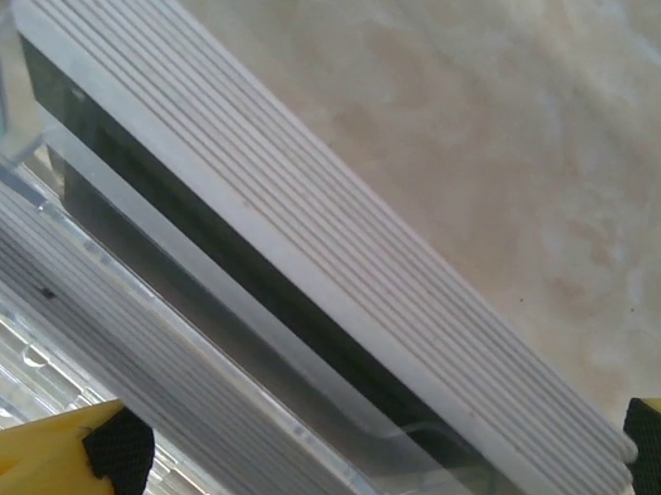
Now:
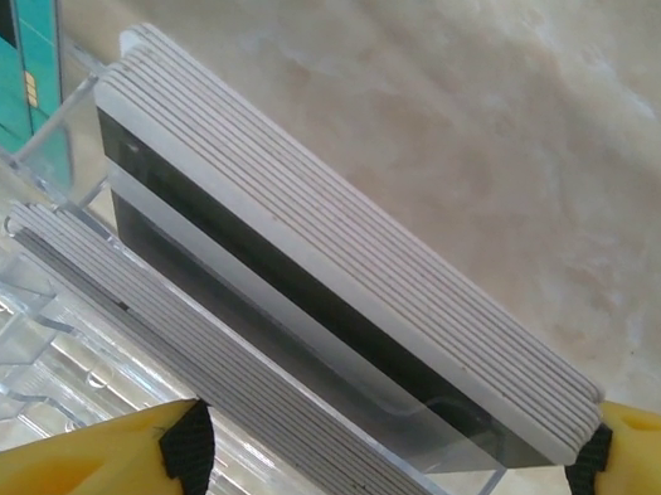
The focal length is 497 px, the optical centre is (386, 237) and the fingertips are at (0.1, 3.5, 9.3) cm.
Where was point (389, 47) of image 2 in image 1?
out of view
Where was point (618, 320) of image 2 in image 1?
[620, 276]
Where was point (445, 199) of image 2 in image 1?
[441, 143]
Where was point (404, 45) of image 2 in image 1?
out of view
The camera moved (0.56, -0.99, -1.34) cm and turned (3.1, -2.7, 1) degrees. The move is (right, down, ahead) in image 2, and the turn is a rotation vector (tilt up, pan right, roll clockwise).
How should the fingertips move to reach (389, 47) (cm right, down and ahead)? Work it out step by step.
Same point in image 1: out of view, so can't triangulate
Depth: about 19.6 cm
Right of the camera = (x - centre x) * depth / focal length = (389 - 386) * 19.6 / 497 = 0.1 cm
Down from the camera = (y - centre y) * depth / focal length = (47 - 237) * 19.6 / 497 = -7.5 cm
From the fingertips = (right, down, depth) - fingertips = (0.1, -7.5, 19.6) - (0.1, 3.5, 9.3) = (0.0, -11.0, 10.3) cm
Is that point where the fingertips would close? no
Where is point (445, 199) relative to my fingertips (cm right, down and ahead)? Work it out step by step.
Same point in image 1: (441, 143)
Lens distortion: small
Corrected for the turn = (441, 143) rotated by (-3.1, 2.7, -1) degrees = (463, 169)
Shift in y = 169 - 199 = -30 px
Pixels from centre = 169 - 237 = -68 px
Depth = (focal length * move down - pixels from centre * move ahead) / shift = (497 * (-0.99) - (-68) * (-1.34)) / (-30) = (-492.03 - 91.12) / (-30) = -583.15 / (-30) = 19.4 cm
Right of the camera = (x - centre x) * depth / focal length = (445 - 386) * 19.4 / 497 = 2.3 cm
Down from the camera = (y - centre y) * depth / focal length = (199 - 237) * 19.4 / 497 = -1.5 cm
From the fingertips = (right, down, depth) - fingertips = (2.3, -1.5, 19.4) - (0.1, 3.5, 9.3) = (2.2, -5.0, 10.1) cm
Is that point where the fingertips would close? no
